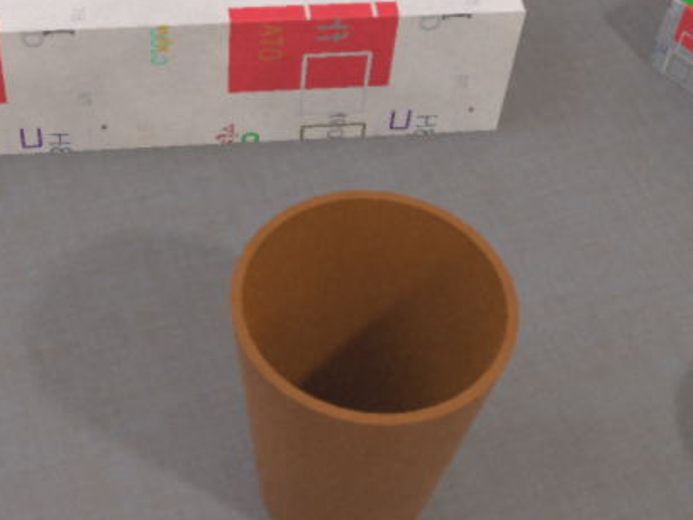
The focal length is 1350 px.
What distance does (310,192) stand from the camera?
0.509 metres

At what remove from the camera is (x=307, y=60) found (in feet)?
1.612

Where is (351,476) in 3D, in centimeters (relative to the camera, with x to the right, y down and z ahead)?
(0.1, 5.8, 36.3)

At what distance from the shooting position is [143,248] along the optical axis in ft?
1.592

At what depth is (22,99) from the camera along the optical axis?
48.5 cm

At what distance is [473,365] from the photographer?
0.386m

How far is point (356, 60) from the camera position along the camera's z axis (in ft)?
1.624

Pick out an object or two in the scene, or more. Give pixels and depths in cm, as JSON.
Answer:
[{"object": "box", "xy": [232, 21], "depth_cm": 47.1}, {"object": "cup", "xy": [365, 344], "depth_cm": 42.3}]

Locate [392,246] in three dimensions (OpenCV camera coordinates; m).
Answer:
(0.013, -0.004, 0.392)

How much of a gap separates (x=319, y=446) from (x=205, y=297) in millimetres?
134

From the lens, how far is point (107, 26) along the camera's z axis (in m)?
0.464

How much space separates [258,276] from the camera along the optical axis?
373mm
